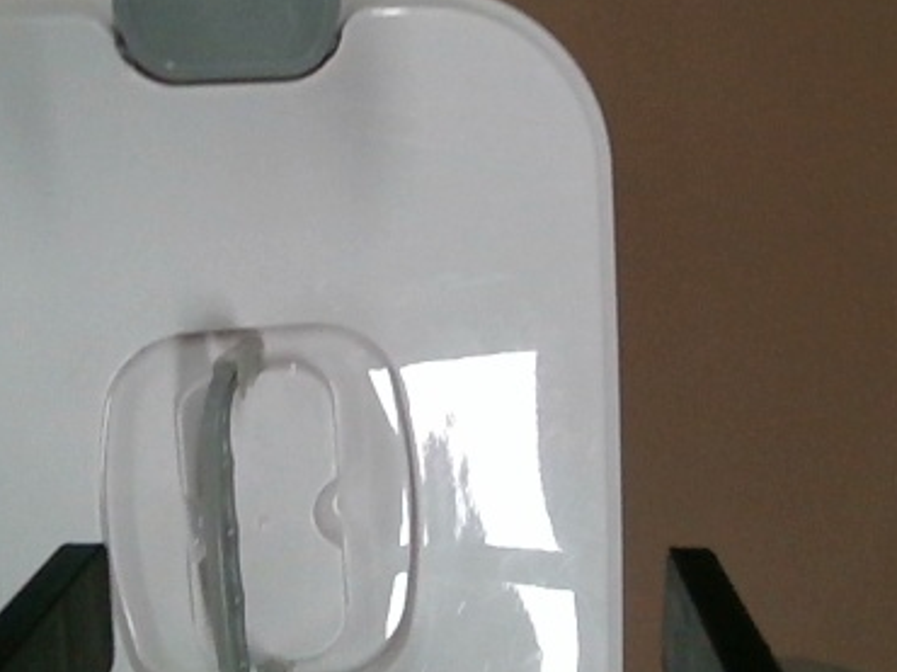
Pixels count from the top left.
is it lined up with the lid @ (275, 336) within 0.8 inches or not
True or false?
False
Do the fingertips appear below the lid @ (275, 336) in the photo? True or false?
True
